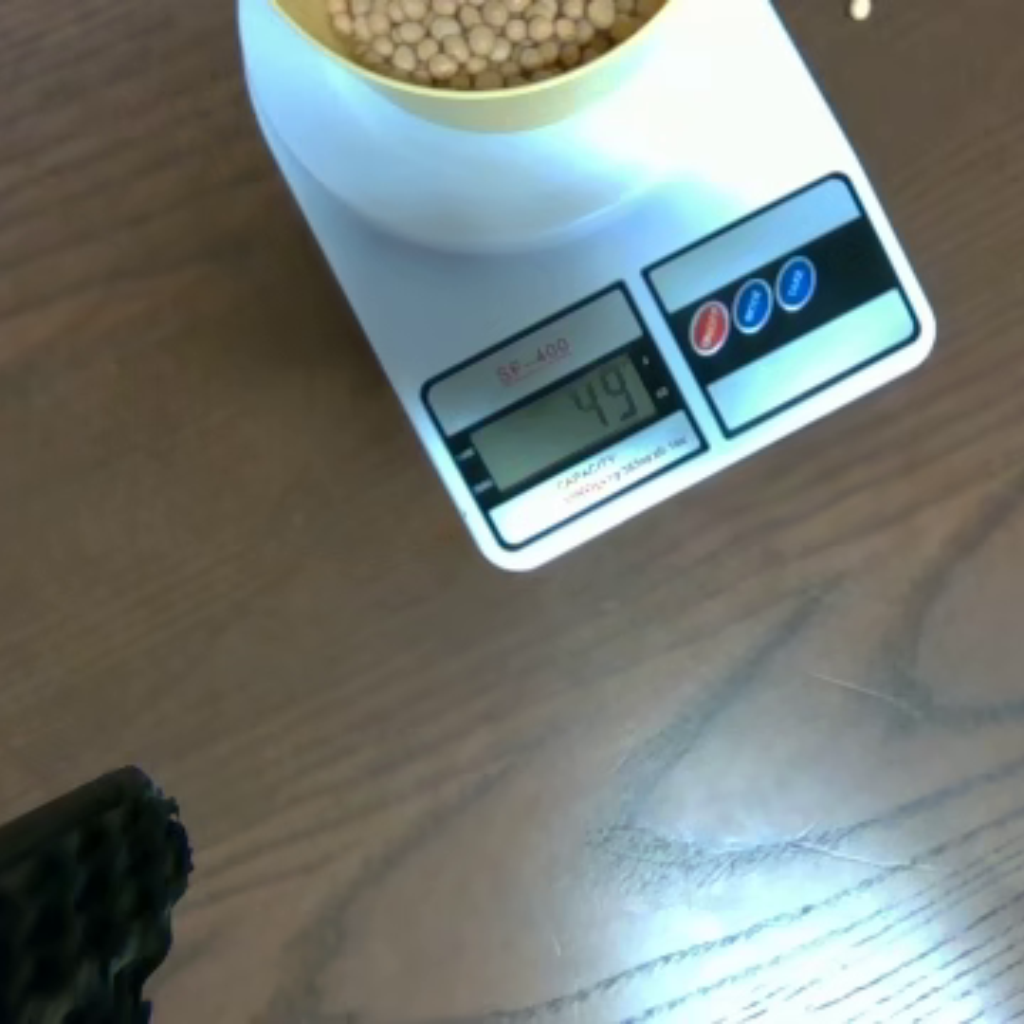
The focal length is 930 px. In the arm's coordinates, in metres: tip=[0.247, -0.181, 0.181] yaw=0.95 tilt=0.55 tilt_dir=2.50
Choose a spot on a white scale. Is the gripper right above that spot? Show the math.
White scale: pixel (604, 356)
Where the gripper would land: (616, 680)
Gap right in the picture ≈ -0.004 m
Gap up in the picture ≈ 0.095 m
Picture right, in the arm's axes = (cos(yaw), sin(yaw)) = (cos(0.95), sin(0.95)) = (0.582, 0.813)
Picture up, in the arm's axes = (-sin(yaw), cos(yaw)) = (-0.813, 0.582)
Move = gap right · picture right + gap up · picture up = -0.004 · (0.582, 0.813) + 0.095 · (-0.813, 0.582) = (-0.080, 0.052) m
Target = tip + move = (0.247, -0.181) + (-0.080, 0.052) = (0.167, -0.129) m
Distance to move = √((-0.080)² + 0.052²) = 0.095 m
Lined up (within 0.02 m)? 0.095 ≥ 0.02, so no
